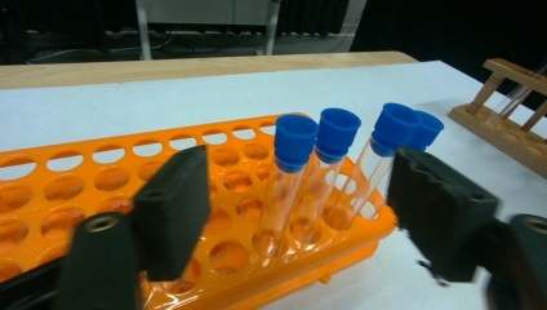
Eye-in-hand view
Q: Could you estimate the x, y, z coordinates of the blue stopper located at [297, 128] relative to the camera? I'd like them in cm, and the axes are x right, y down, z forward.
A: 0.9, -1.0, 10.6
